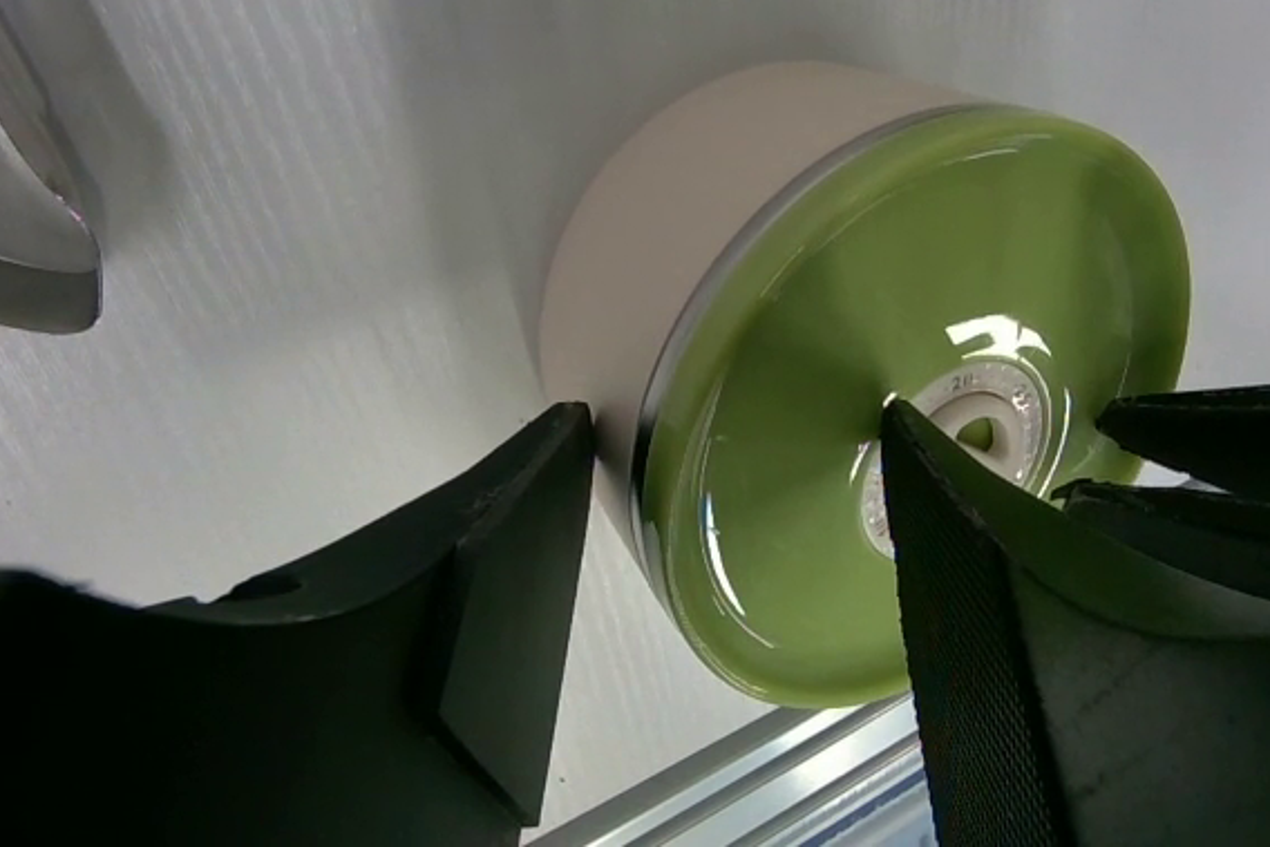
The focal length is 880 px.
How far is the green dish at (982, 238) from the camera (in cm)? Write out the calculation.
True size ≈ 10.8 cm
Edge pixels: (669, 606), (1141, 162)
Apparent size = √((1141 - 669)² + (606 - 162)²) = 648 px
Distance = focal length × true size / apparent size = 880 × 10.8 / 648 = 14.7 cm
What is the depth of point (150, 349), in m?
0.152
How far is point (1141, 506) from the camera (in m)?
0.154
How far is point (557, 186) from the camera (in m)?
0.176
